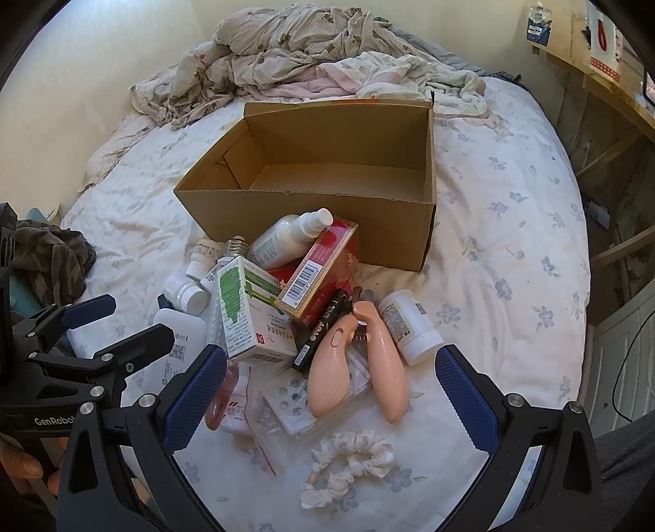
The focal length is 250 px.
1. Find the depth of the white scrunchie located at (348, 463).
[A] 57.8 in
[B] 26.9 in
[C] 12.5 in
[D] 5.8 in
D
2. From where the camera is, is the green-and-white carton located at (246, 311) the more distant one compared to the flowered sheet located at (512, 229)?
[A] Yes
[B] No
B
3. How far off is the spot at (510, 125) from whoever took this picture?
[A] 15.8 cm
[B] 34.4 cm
B
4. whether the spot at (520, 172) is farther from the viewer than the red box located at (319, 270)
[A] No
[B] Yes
B
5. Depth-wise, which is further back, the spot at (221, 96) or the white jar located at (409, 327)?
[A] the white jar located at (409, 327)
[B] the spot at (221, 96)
B
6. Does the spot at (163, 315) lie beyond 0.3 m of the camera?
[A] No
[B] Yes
A
